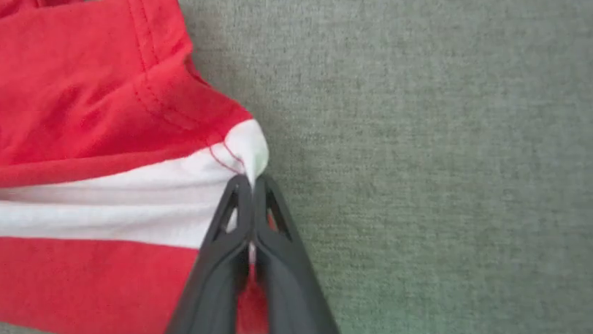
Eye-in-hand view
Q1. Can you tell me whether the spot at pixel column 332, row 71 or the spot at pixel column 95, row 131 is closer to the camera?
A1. The spot at pixel column 95, row 131

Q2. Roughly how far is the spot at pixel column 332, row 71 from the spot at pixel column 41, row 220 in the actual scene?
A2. ~122 millimeters

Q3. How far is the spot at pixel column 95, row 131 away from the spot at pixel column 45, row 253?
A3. ~48 millimeters

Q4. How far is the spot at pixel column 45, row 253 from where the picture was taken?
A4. ~119 millimeters

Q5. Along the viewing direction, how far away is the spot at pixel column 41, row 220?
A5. ~119 millimeters

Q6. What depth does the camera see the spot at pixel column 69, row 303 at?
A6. ~117 millimeters

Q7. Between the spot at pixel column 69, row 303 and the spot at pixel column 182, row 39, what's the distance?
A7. ~104 millimeters

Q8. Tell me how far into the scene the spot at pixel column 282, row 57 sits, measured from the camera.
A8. ~146 millimeters

